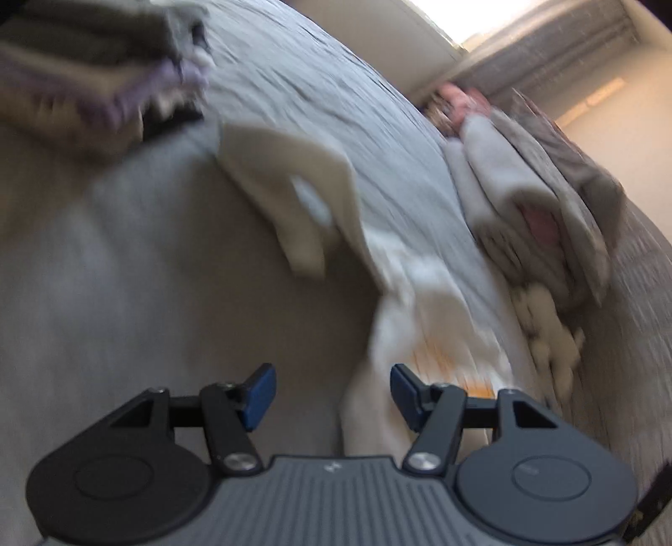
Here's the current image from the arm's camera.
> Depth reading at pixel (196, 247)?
Roughly 196 mm.
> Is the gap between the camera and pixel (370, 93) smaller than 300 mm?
Nope.
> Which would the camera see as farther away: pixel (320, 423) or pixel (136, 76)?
Pixel (320, 423).
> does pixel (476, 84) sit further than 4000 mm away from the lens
Nope.
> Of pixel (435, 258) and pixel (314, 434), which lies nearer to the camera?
Pixel (314, 434).
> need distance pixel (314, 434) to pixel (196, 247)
Roughly 146 mm.
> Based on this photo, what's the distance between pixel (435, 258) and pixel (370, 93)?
Roughly 625 mm.
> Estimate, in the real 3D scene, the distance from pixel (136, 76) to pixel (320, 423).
Roughly 252 mm.
